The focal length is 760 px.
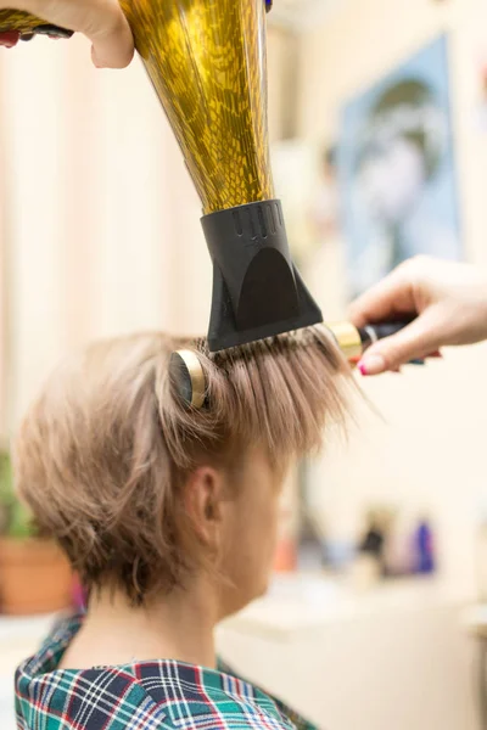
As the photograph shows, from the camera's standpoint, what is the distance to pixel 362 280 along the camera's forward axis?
209cm

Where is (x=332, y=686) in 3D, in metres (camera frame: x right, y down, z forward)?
(0.18, 0.65, 1.52)

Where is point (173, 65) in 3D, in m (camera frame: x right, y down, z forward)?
(-0.05, -0.21, 0.54)

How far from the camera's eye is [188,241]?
2107 mm

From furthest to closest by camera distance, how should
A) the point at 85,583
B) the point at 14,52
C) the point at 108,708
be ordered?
1. the point at 14,52
2. the point at 85,583
3. the point at 108,708

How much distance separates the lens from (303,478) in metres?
2.33

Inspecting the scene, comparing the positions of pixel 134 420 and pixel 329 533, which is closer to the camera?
pixel 134 420

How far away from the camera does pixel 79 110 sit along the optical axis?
6.27 ft

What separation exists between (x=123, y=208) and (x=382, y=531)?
1067mm

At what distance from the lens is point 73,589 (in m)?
1.74

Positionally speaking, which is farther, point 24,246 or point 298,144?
point 298,144

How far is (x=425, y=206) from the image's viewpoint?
6.06 ft

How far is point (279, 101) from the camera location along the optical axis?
2.43 meters

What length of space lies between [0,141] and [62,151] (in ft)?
0.48

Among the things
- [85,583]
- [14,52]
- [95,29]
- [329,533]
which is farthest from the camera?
[329,533]

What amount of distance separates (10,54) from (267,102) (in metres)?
1.43

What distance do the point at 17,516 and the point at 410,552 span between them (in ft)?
3.11

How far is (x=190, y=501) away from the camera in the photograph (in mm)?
793

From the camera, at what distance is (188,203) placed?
2098 mm

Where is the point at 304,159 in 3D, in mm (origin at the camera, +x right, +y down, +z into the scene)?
(184, -612, 2256)

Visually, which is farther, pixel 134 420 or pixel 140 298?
pixel 140 298

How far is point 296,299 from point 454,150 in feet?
4.27

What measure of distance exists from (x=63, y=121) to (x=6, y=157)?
175mm
